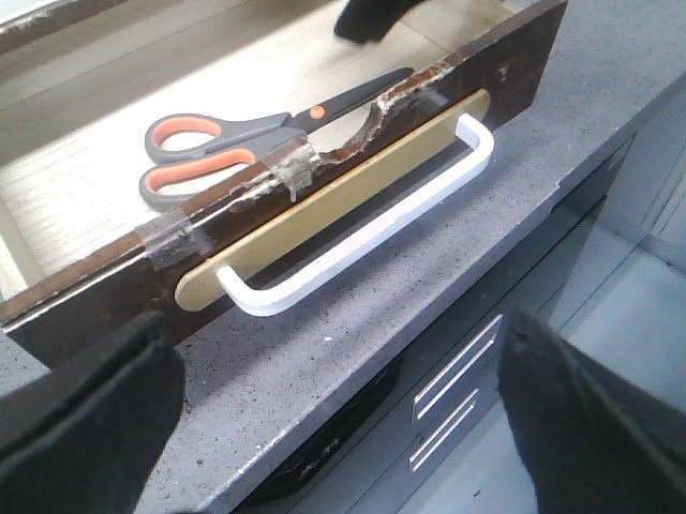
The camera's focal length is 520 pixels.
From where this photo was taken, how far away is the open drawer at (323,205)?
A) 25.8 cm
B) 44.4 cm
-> A) 25.8 cm
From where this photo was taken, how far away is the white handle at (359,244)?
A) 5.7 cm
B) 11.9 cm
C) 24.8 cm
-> C) 24.8 cm
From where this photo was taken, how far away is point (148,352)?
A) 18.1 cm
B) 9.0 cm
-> B) 9.0 cm
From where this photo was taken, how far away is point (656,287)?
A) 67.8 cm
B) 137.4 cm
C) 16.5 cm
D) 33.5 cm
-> B) 137.4 cm
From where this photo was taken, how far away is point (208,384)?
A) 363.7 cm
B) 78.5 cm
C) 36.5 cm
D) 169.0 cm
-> C) 36.5 cm
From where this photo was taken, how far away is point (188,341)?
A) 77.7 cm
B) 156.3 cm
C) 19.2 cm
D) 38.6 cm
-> D) 38.6 cm
